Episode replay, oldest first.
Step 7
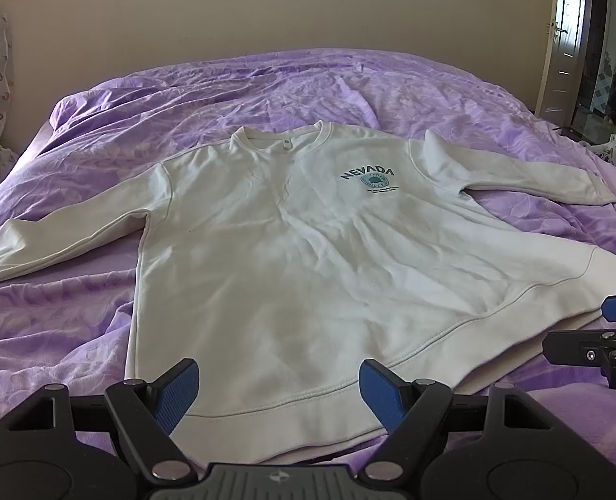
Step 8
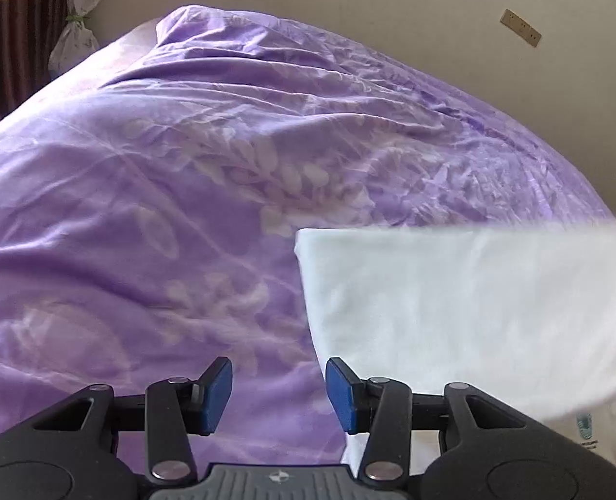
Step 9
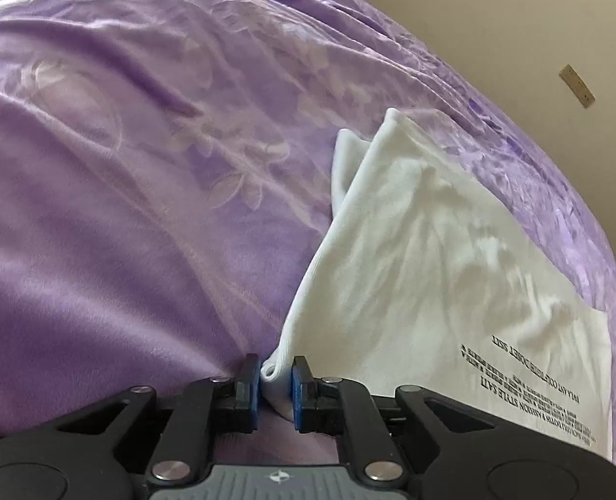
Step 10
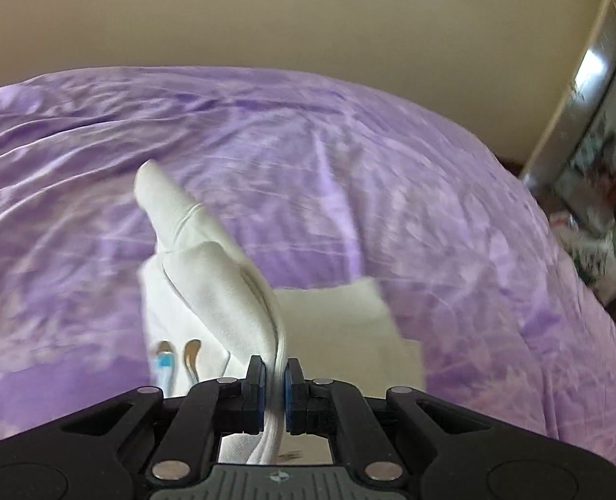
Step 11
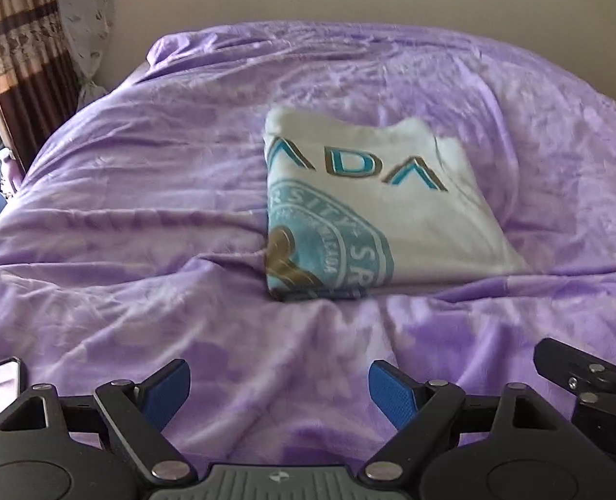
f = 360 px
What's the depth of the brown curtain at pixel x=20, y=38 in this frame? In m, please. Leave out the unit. 0.976
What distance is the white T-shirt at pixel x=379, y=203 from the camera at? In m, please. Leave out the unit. 0.352
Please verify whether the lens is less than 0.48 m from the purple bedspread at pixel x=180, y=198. Yes.
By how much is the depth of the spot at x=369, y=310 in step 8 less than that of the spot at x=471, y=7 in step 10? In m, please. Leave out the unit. 1.268
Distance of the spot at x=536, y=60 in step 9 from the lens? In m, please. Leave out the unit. 1.345
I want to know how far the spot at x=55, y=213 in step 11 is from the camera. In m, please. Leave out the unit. 0.302
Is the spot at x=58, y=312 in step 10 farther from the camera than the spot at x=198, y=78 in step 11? No.
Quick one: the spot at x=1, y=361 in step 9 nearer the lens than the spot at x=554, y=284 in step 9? Yes.
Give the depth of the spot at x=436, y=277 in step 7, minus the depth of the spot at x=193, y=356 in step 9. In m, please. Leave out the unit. 0.239
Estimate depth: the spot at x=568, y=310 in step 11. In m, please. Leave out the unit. 0.231
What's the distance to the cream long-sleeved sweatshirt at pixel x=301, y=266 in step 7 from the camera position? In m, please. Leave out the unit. 0.401
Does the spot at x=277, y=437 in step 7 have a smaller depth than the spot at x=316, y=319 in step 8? Yes.
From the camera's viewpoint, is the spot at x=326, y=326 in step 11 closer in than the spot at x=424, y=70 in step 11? Yes.
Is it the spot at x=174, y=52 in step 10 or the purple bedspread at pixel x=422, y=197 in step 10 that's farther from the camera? spot at x=174, y=52 in step 10
